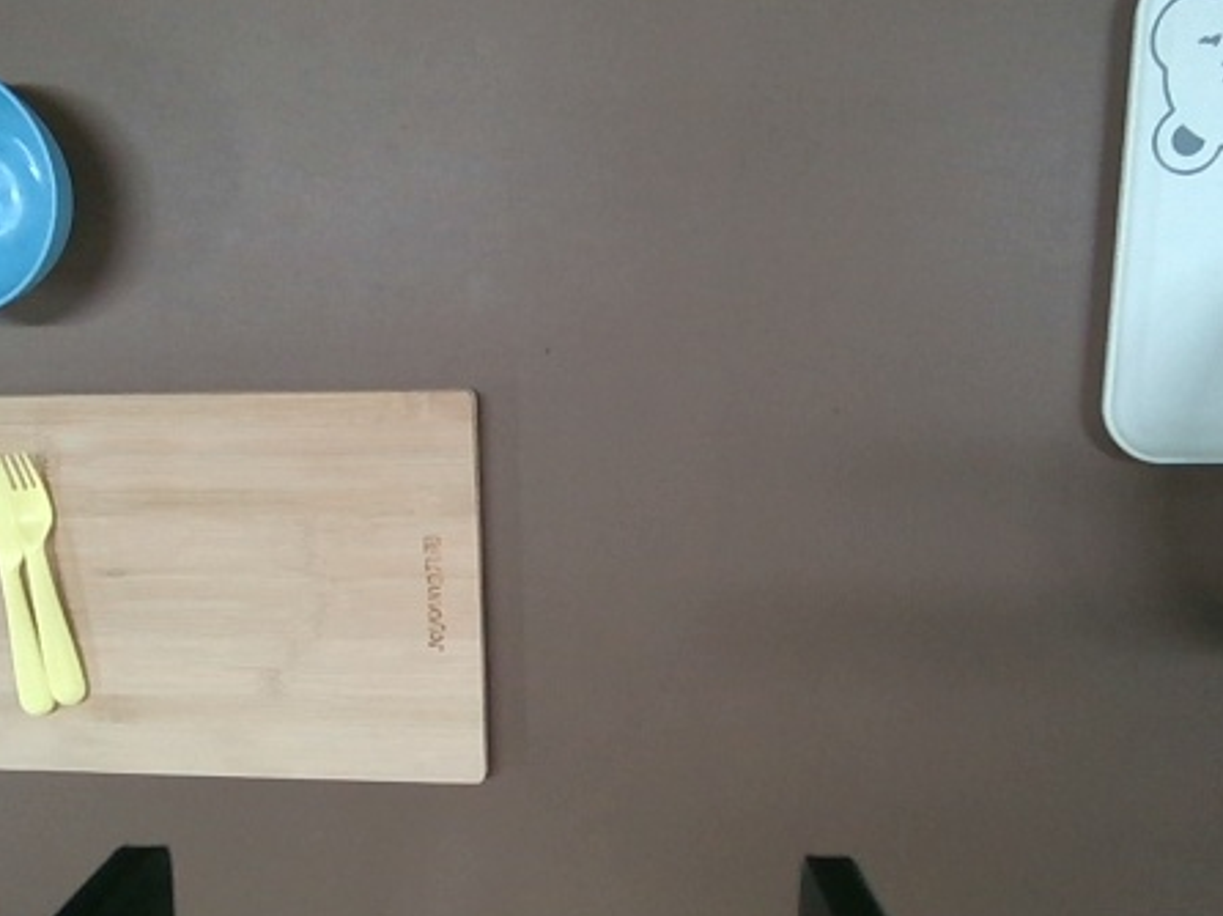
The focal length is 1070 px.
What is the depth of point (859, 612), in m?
0.624
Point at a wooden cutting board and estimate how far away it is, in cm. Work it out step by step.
Pixel: (267, 549)
Opposite edges: (206, 397), (210, 776)
Size in the image = √((210 - 206)² + (776 - 397)²) = 379 px
Physical size ≈ 23.7 cm
Distance = focal length × physical size / size in the image = 1070 × 23.7 / 379 = 66.9 cm
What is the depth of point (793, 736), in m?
0.642
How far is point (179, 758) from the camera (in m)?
0.664
